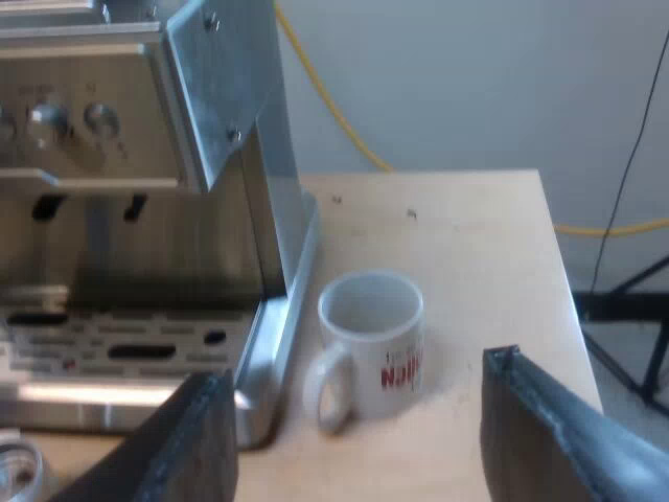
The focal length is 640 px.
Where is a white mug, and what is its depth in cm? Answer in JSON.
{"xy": [368, 340], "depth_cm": 46.3}
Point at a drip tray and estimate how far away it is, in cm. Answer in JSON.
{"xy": [125, 350], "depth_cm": 52.5}
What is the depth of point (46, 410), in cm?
49.8
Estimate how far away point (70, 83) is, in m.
0.357
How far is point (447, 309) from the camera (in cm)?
61.5
